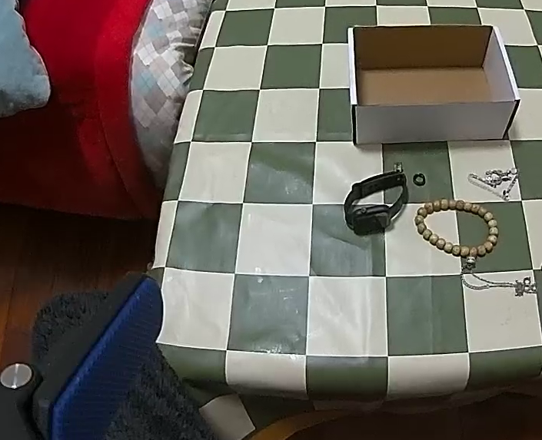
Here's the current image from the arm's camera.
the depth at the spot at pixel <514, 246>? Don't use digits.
Forty-four centimetres.
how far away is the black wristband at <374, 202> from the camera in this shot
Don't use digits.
Forty-nine centimetres.
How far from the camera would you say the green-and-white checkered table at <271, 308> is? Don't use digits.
Forty-six centimetres.
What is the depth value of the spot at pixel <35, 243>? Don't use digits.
One hundred six centimetres.
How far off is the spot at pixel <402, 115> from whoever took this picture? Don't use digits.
Forty-six centimetres.
